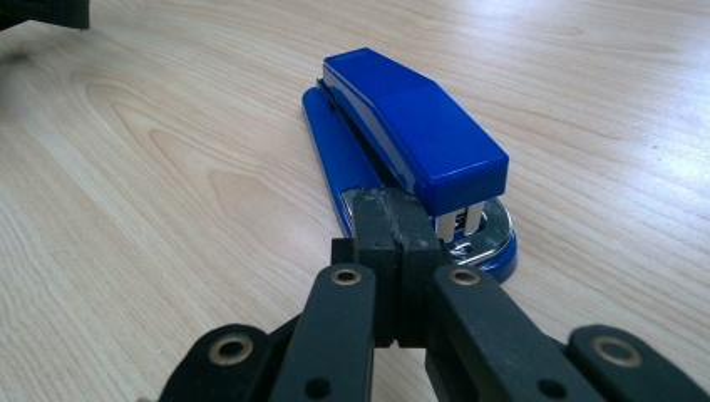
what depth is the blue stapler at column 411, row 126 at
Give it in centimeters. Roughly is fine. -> about 10 centimeters
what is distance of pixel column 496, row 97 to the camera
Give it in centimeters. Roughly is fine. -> about 20 centimeters
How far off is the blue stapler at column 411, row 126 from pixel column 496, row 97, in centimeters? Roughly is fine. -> about 12 centimeters
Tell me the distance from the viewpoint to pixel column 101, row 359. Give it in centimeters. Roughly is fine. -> about 13 centimeters
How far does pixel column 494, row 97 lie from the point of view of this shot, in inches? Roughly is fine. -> about 8 inches
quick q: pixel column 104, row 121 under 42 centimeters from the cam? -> yes
